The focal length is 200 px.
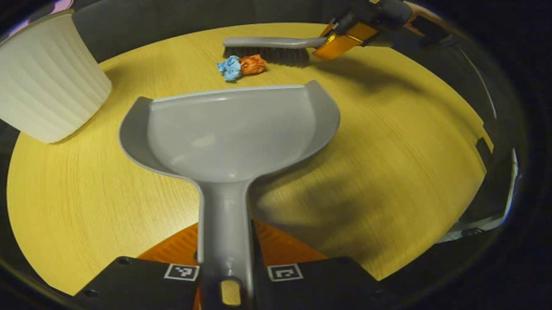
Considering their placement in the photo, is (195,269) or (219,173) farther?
(219,173)

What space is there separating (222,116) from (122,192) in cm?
13.9

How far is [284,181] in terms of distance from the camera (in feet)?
0.570

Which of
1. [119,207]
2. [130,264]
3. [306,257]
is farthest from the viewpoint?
[119,207]

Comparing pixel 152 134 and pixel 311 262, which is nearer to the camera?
pixel 311 262

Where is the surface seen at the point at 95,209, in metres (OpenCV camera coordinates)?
(-0.178, 0.065, 0.124)

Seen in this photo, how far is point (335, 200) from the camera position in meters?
0.168

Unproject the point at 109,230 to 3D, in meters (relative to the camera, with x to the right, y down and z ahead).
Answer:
(-0.150, 0.084, 0.118)

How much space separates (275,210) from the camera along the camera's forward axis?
0.517 feet

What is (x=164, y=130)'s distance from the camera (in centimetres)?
18.0

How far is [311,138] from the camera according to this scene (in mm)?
193

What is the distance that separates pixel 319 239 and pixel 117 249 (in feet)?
0.595

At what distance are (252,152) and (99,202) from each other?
17.1 centimetres

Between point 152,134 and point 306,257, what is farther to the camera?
point 152,134

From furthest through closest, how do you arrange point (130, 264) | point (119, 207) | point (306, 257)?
point (119, 207) → point (306, 257) → point (130, 264)

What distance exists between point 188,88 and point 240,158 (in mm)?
140

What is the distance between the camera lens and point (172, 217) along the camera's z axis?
141 millimetres

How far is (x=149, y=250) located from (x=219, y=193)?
0.218 feet

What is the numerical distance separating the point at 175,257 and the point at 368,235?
0.526 feet

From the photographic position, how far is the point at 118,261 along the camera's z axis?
5.4 centimetres

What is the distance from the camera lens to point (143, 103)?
0.178 metres

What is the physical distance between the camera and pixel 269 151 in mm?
183

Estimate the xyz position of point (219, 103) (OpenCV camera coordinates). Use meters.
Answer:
(-0.061, -0.066, 0.204)
